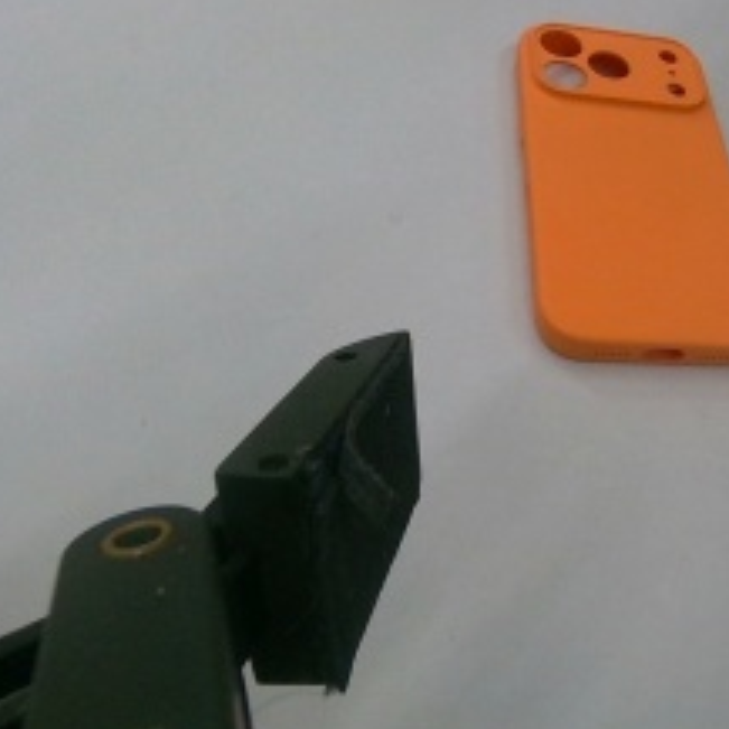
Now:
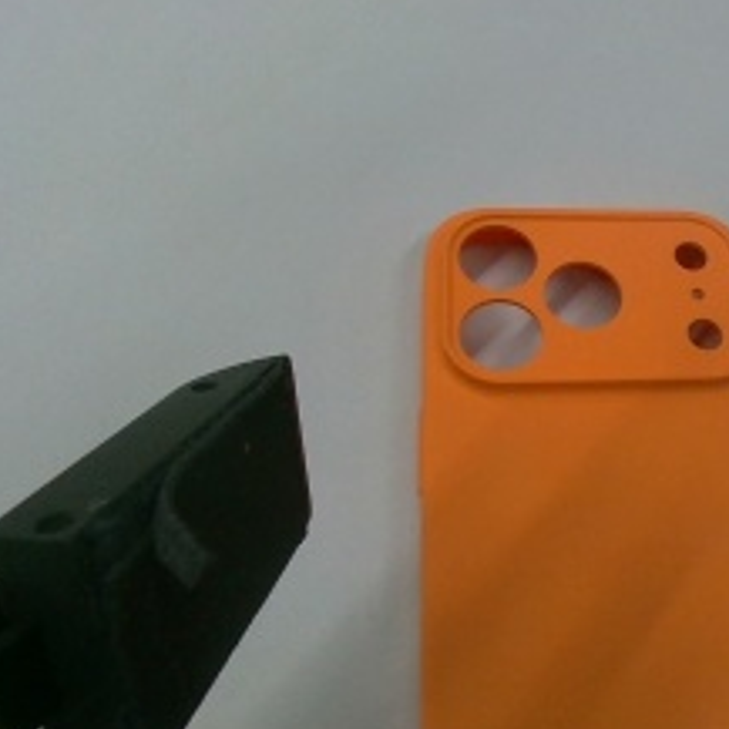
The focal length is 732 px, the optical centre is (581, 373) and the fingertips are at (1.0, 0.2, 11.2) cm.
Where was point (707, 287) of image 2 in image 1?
[676, 70]
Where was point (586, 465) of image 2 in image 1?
[614, 134]
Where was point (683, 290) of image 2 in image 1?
[664, 70]
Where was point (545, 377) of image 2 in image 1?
[592, 93]
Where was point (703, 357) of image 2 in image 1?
[676, 98]
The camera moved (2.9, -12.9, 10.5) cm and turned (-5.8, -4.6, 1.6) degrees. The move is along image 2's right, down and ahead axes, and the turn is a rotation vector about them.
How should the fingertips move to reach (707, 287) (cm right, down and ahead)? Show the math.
In image 1: (676, 70)
Lens distortion: small
Corrected for the turn = (676, 70) rotated by (5.8, 4.6, -1.6) degrees = (733, -30)
Disparity in y = -30 - 287 = -317 px
Pixels from centre = -30 - 373 = -403 px
Depth = (focal length * move down - pixels from centre * move ahead) / disparity = (732 * (-12.9) - (-403) * 10.5) / (-317) = (-9442.8 - (-4231.5)) / (-317) = -5211.3 / (-317) = 16.4 cm
Right of the camera = (x - centre x) * depth / focal length = (707 - 581) * 16.4 / 732 = 2.8 cm
Down from the camera = (y - centre y) * depth / focal length = (287 - 373) * 16.4 / 732 = -1.9 cm
Offset = (right, down, depth) - fingertips = (2.8, -1.9, 16.4) - (1.0, 0.2, 11.2) = (1.8, -2.1, 5.2) cm
Would closing now pinch that exact spot? no
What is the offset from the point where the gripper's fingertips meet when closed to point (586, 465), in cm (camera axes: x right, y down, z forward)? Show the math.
In image 1: (614, 134)
Lens distortion: small
Corrected for the turn = (614, 134) rotated by (5.8, 4.6, -1.6) degrees = (668, 45)
Disparity in y = 45 - 465 = -420 px
Pixels from centre = 45 - 373 = -328 px
Depth = (focal length * move down - pixels from centre * move ahead) / disparity = (732 * (-12.9) - (-328) * 10.5) / (-420) = (-9442.8 - (-3444)) / (-420) = -5998.8 / (-420) = 14.3 cm
Right of the camera = (x - centre x) * depth / focal length = (586 - 581) * 14.3 / 732 = 0.1 cm
Down from the camera = (y - centre y) * depth / focal length = (465 - 373) * 14.3 / 732 = 1.8 cm
Offset = (right, down, depth) - fingertips = (0.1, 1.8, 14.3) - (1.0, 0.2, 11.2) = (-0.9, 1.6, 3.1) cm
Would closing now pinch that exact spot? no
